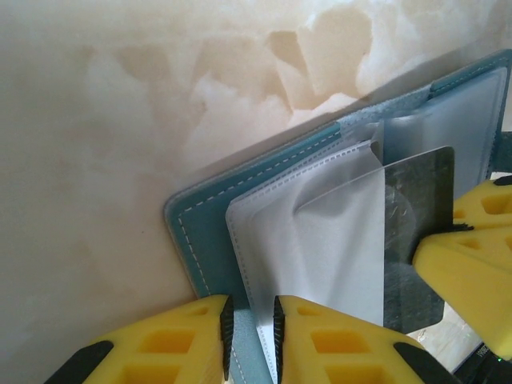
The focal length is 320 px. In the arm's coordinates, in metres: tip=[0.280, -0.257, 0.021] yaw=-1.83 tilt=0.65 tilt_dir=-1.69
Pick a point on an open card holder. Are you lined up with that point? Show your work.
Open card holder: pixel (192, 240)
Spot straight below the gripper: (253, 309)
Offset right in the image ≈ -0.015 m
Offset up in the image ≈ 0.026 m
Image right, in the arm's axes = (cos(yaw), sin(yaw)) = (cos(-1.83), sin(-1.83)) = (-0.256, -0.967)
Image up, in the arm's axes = (-sin(yaw), cos(yaw)) = (0.967, -0.256)
Move = offset right * image right + offset up * image up = -0.015 * (-0.256, -0.967) + 0.026 * (0.967, -0.256) = (0.029, 0.008) m
Goal = tip + move = (0.280, -0.257) + (0.029, 0.008) = (0.309, -0.249) m
Distance to move = sqrt(0.029^2 + 0.008^2) = 0.030 m
Lined up (within 0.02 m)? 0.030 >= 0.02, so no
